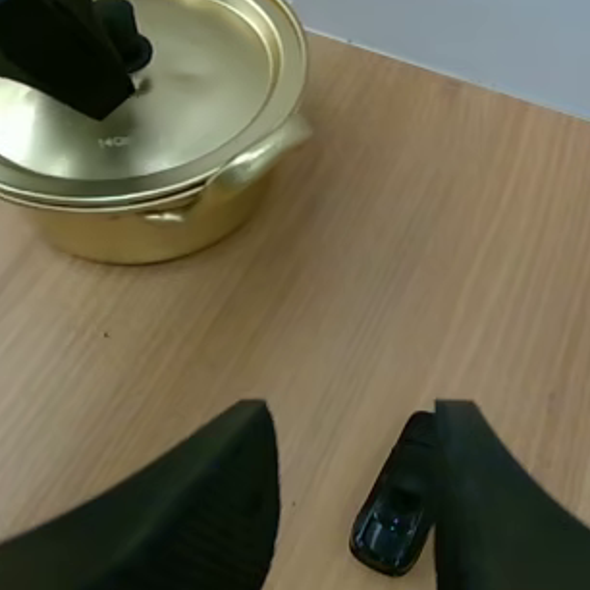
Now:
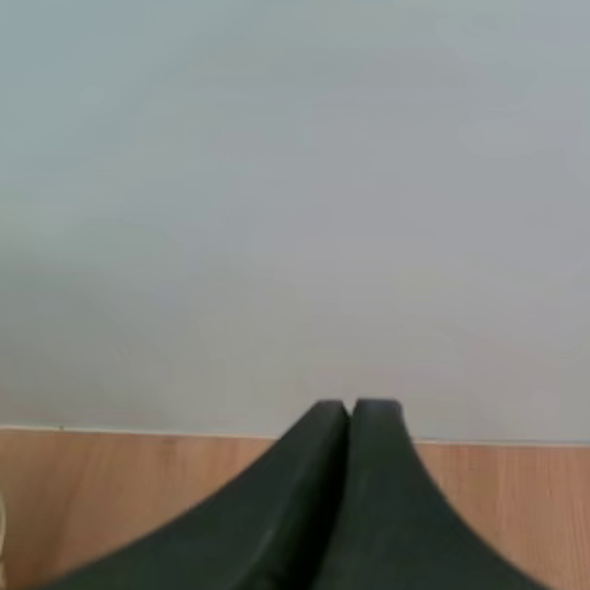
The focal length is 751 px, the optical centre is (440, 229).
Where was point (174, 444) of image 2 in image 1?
[458, 89]
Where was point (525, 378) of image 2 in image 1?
out of view
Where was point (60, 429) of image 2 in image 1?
[347, 44]
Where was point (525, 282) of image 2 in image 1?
out of view
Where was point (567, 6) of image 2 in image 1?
out of view
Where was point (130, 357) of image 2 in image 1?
out of view
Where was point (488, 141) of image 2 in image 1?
out of view
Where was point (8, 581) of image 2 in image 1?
[292, 159]
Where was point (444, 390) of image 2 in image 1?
out of view
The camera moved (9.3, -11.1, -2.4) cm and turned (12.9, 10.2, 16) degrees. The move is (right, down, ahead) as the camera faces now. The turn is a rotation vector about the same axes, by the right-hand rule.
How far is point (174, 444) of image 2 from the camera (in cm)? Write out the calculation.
In image 1: (458, 89)
Lens distortion: small
With the camera's turn undone = (458, 89) rotated by (-12.9, -10.2, -16) degrees = (309, 276)
Disparity in y = 276 - 444 = -168 px
Pixels from centre = 276 - 229 = 47 px
Depth = (focal length × move down - pixels from centre × move ahead) / disparity = (751 × (-11.1) - 47 × (-2.4)) / (-168) = (-8336.1 - (-112.8)) / (-168) = -8223.3 / (-168) = 48.9 cm
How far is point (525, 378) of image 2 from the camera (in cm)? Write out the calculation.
In image 1: out of view, so can't triangulate
Depth ≈ 45.0 cm
